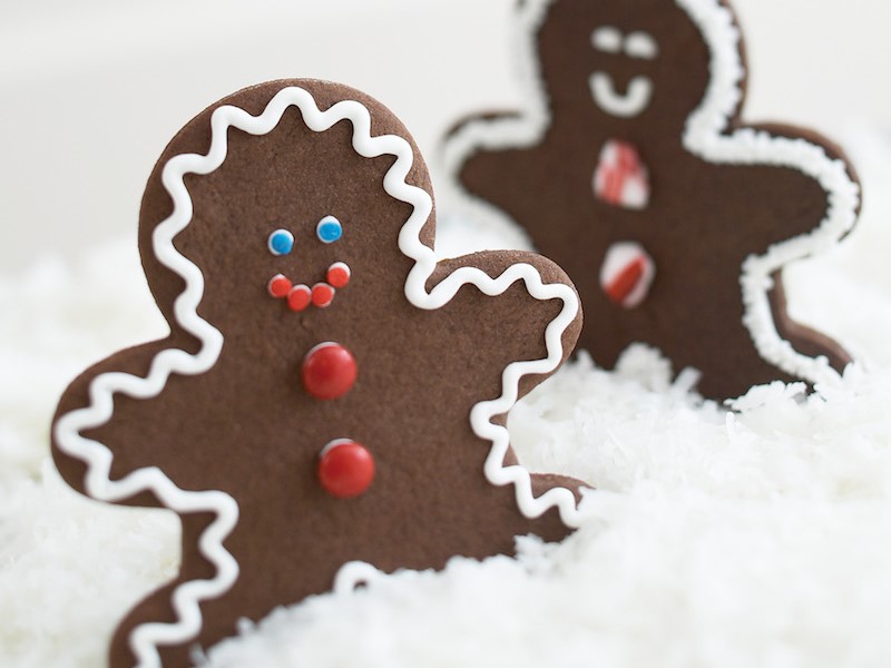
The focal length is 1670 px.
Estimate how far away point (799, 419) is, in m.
0.310
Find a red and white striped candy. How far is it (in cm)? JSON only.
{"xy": [622, 176], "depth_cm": 35.3}
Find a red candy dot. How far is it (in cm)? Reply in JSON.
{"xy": [345, 469], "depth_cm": 27.6}
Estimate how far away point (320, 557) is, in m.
0.280
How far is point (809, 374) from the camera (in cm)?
32.3
